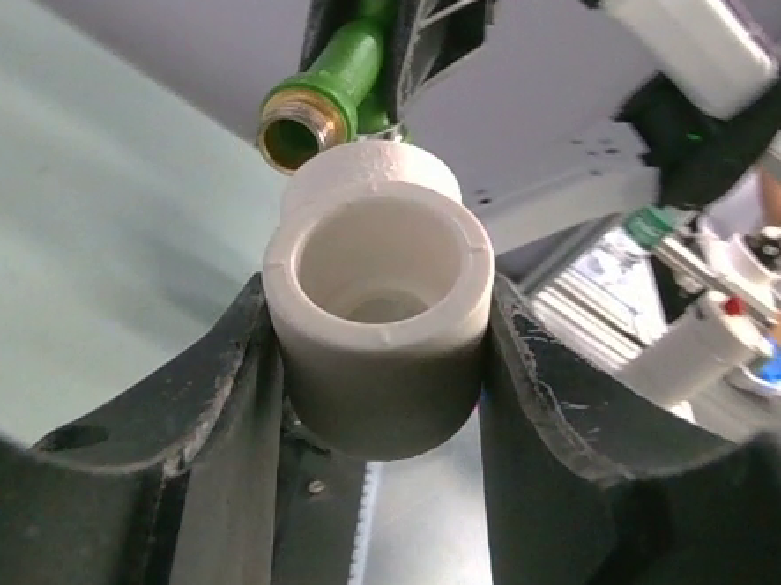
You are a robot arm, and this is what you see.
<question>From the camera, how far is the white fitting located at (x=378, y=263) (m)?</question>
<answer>0.123 m</answer>
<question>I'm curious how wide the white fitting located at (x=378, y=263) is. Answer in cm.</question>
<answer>3.2 cm</answer>
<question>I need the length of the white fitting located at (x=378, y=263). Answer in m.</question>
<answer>0.054 m</answer>
